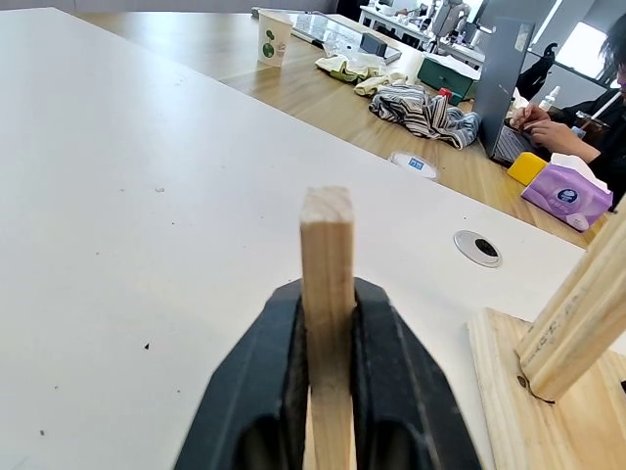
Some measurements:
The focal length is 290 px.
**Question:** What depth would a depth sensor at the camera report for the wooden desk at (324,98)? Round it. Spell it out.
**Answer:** Twenty-three inches

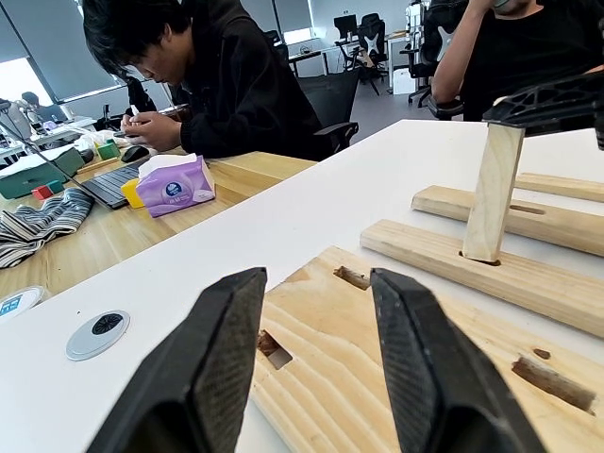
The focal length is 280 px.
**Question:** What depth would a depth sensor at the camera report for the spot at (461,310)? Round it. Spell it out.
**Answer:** Eight inches

